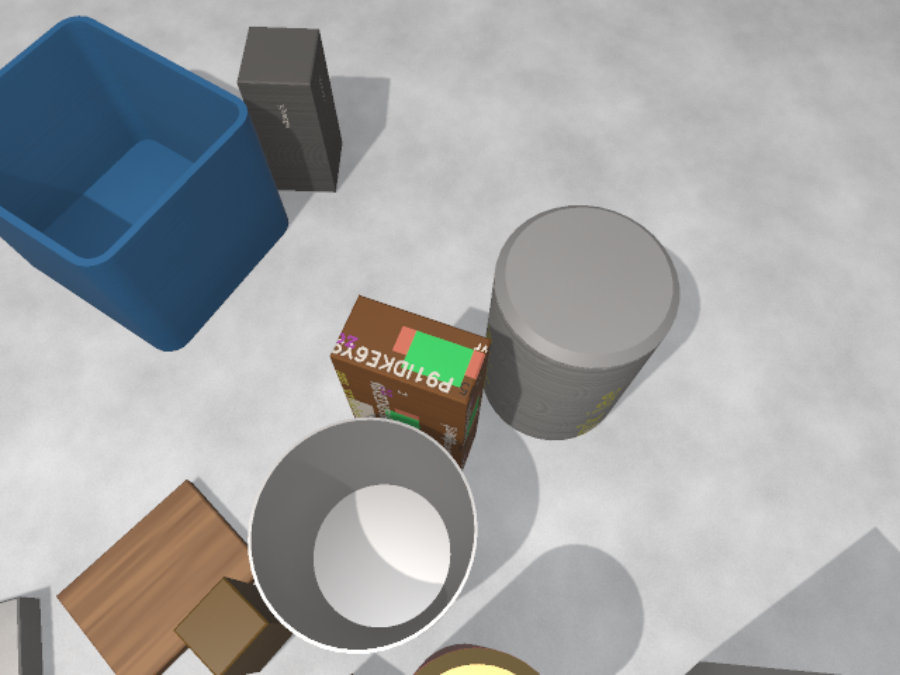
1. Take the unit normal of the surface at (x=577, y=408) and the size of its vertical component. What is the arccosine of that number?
around 90 degrees
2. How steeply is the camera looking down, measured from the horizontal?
around 66 degrees
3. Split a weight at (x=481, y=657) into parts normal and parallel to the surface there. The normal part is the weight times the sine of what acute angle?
around 45 degrees
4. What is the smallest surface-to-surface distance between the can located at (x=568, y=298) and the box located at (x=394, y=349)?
around 0.015m
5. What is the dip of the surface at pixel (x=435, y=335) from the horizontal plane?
around 0 degrees
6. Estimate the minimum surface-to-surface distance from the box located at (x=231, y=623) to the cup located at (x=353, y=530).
around 0.008m
